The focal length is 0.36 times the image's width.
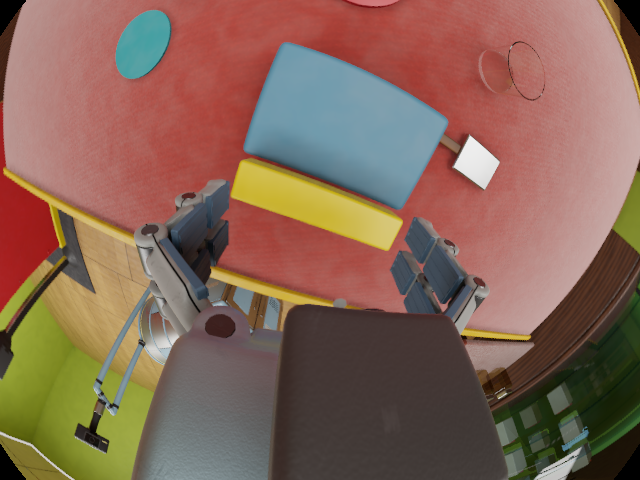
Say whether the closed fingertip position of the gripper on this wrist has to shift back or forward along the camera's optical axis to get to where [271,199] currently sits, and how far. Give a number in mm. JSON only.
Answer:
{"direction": "forward", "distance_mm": 65}

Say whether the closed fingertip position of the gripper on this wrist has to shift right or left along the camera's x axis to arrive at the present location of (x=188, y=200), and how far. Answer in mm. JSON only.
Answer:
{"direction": "left", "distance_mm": 63}

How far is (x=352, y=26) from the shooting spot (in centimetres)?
20.2

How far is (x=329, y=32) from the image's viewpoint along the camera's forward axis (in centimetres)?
20.8

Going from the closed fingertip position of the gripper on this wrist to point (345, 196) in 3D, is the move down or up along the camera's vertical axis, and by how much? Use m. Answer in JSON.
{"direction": "up", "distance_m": 0.036}

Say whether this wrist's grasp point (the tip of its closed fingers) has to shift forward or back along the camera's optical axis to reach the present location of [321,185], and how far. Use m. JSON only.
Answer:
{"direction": "forward", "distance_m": 0.074}

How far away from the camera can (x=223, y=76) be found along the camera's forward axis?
23.5cm

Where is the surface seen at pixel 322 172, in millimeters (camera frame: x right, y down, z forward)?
(3, -72, 237)

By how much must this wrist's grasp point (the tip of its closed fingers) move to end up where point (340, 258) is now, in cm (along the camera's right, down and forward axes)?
(3.7, 3.9, 25.1)

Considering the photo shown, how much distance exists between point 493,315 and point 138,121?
3.200ft

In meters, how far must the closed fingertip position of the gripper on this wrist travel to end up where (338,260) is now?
0.259

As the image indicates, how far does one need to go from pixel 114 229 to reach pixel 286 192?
0.422 m

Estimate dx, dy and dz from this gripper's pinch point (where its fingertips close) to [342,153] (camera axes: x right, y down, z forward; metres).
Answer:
(0.024, -0.083, 0.076)

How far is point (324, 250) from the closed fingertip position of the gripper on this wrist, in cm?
24.3

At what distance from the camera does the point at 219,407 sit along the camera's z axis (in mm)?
32

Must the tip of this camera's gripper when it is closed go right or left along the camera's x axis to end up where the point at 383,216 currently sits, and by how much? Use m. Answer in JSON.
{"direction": "right", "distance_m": 0.067}

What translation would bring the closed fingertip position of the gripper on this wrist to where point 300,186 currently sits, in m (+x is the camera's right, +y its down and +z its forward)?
(-0.018, -0.044, 0.062)

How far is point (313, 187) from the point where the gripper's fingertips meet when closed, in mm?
77

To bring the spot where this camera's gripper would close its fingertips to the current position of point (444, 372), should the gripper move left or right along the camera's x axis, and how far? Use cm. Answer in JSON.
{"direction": "right", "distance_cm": 1.9}

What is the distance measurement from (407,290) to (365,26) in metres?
0.317
